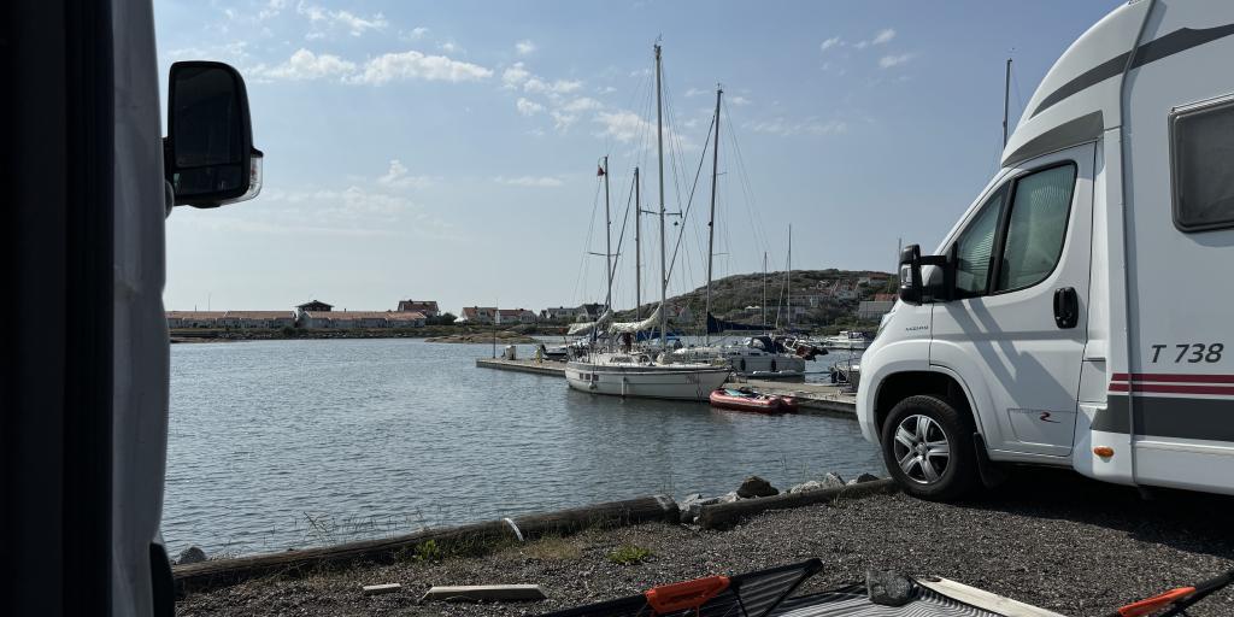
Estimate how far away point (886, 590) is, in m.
5.117
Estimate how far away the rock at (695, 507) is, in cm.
769.1
